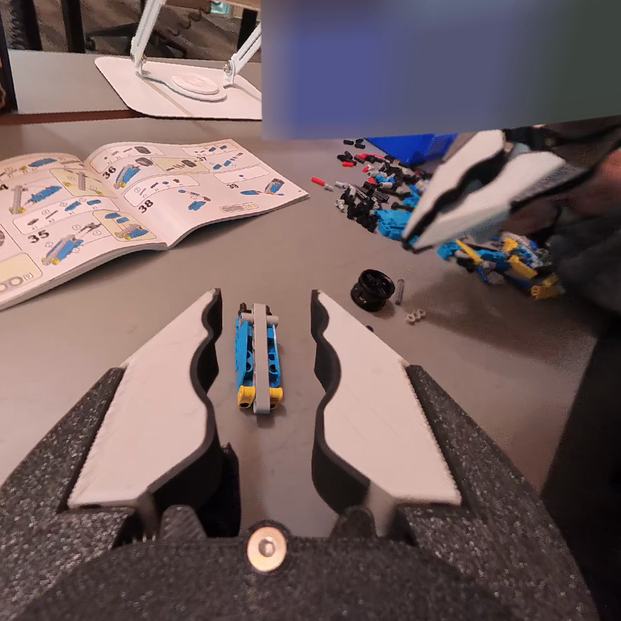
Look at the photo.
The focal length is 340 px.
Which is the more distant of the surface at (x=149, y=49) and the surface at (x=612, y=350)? The surface at (x=149, y=49) is the more distant one.
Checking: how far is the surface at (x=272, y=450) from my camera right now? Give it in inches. 7.3 inches.
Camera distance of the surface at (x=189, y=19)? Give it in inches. Somewhere near 98.7 inches.
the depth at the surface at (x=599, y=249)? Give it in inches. Depth: 13.8 inches.
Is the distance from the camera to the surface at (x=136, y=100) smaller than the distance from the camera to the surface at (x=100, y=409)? no
